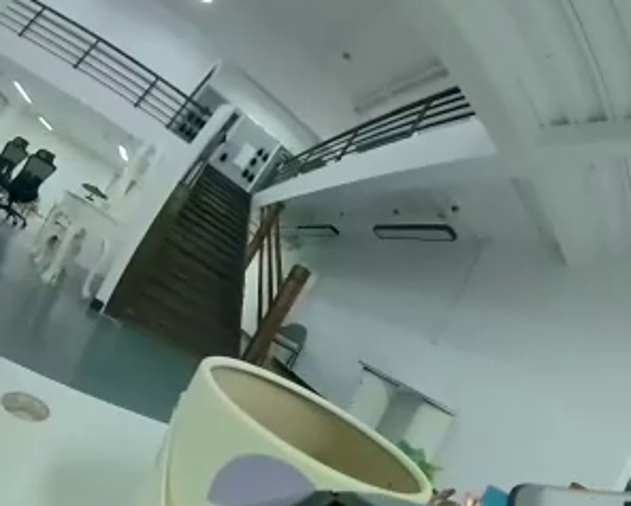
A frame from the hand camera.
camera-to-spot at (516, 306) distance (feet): 8.0
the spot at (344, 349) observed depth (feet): 11.7
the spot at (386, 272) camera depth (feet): 12.4
